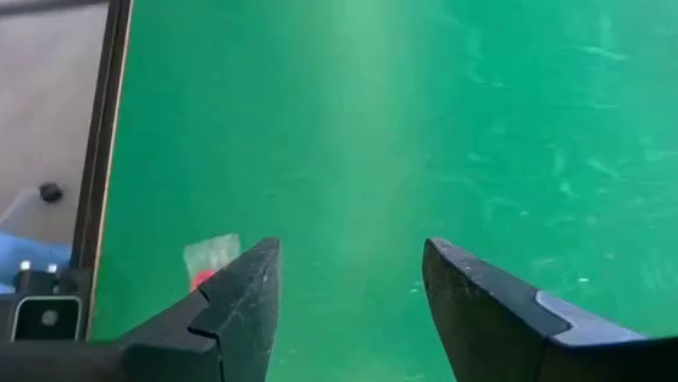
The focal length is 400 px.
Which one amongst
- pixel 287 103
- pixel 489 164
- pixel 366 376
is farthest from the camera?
pixel 287 103

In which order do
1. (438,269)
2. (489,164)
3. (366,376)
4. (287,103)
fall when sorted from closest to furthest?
1. (438,269)
2. (366,376)
3. (489,164)
4. (287,103)

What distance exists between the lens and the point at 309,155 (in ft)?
0.86

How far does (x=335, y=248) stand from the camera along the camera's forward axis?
0.804 ft

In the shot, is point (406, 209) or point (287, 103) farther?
point (287, 103)

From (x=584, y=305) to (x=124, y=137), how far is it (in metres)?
0.32

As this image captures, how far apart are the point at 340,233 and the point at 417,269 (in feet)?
0.17

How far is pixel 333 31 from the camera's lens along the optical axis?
0.938 feet

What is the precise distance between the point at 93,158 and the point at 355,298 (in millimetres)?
220

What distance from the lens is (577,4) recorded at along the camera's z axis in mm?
262

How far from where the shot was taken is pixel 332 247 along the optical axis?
9.67 inches

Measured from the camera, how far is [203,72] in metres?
0.29

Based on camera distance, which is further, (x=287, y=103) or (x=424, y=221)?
(x=287, y=103)

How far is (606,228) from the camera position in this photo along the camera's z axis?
22.5cm

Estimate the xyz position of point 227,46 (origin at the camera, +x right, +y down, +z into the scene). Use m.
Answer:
(-0.084, -0.109, 0.297)

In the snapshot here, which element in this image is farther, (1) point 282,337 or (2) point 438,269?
(1) point 282,337

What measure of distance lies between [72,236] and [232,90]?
164 millimetres

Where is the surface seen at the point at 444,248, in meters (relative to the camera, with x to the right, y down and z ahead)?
(0.025, 0.014, 0.096)

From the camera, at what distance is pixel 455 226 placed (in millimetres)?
238

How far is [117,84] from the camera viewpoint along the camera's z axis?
0.998 ft

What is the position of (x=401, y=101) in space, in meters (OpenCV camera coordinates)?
(0.041, -0.059, 0.264)

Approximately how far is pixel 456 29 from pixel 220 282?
254 millimetres

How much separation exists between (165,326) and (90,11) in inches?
16.78
